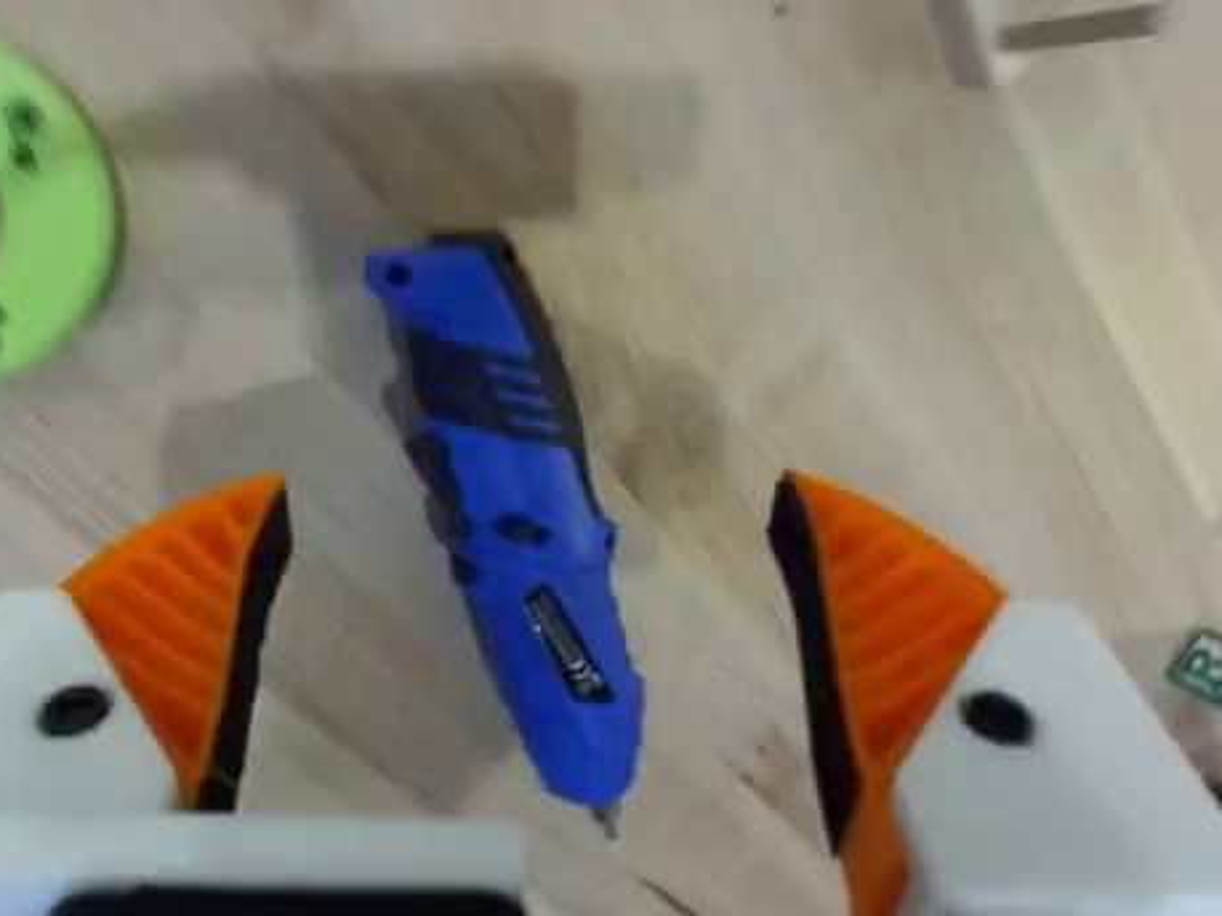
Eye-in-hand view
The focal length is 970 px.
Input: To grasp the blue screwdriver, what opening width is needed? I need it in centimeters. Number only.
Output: 4.9
